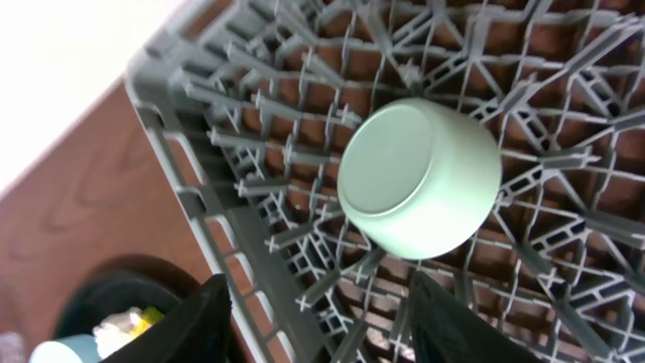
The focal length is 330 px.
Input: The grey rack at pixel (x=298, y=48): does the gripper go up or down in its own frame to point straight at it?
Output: Up
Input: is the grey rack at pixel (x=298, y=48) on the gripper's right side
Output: No
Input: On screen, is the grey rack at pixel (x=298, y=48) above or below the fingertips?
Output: Above
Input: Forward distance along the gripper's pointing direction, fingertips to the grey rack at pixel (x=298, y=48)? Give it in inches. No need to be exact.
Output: About 12 inches
